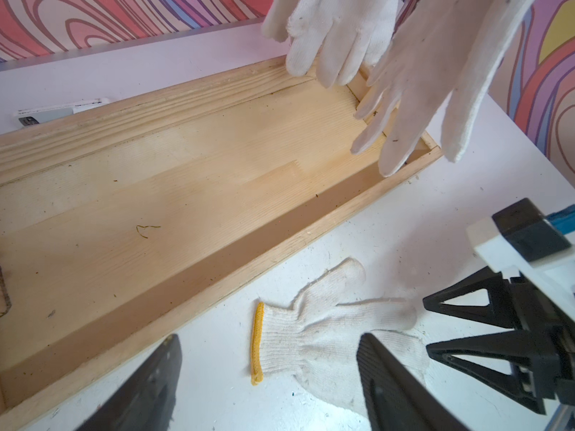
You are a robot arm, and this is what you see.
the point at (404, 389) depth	70 mm
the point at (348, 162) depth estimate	378 mm
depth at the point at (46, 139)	227 mm
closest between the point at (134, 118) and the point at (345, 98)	the point at (134, 118)
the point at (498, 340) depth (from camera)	219 mm
